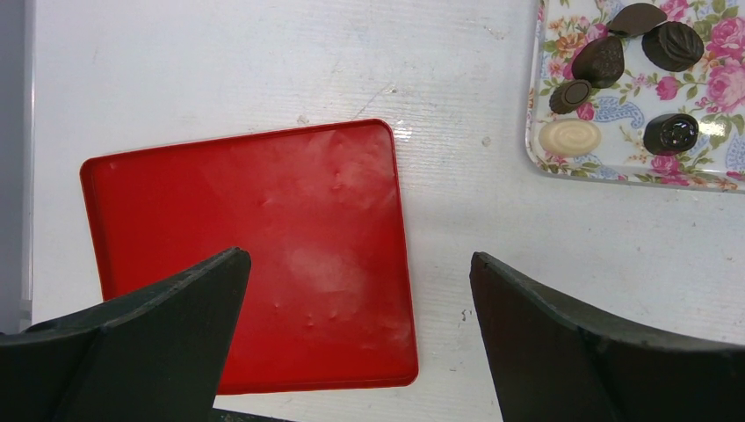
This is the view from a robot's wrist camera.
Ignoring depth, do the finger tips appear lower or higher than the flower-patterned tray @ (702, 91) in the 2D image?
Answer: lower
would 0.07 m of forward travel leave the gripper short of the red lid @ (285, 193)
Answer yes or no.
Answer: yes
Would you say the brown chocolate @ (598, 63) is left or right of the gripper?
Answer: right
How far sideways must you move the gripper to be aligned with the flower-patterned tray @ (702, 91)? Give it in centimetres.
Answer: right: 22.8
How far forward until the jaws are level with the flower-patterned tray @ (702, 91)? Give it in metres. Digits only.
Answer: 0.147
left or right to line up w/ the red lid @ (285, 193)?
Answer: left
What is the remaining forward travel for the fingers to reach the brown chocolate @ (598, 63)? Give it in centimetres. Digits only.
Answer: 15.2
